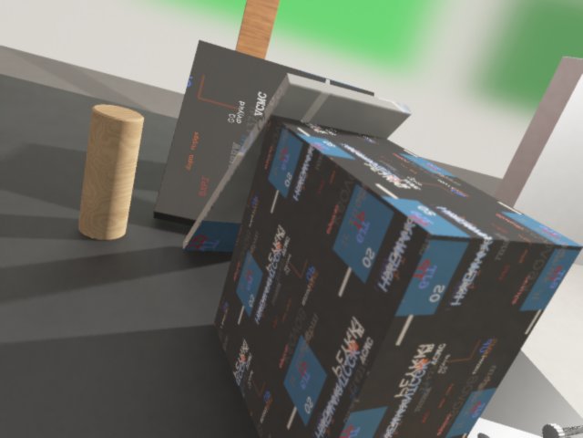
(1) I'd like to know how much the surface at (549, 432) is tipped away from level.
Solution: 89 deg.
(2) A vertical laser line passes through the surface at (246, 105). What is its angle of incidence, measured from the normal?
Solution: 44 deg.
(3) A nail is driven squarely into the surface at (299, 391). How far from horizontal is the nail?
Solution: 0 deg.
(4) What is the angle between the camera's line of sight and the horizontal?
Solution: 22 deg.
